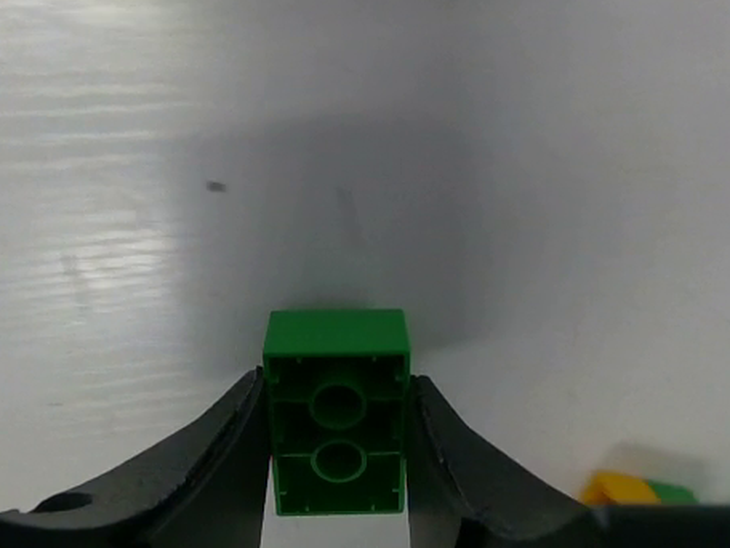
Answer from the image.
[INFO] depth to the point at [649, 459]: 19cm
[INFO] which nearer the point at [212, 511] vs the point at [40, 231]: the point at [212, 511]
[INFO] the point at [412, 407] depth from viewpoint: 12cm
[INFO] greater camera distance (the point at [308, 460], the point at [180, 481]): the point at [308, 460]
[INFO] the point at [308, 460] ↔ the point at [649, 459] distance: 11cm
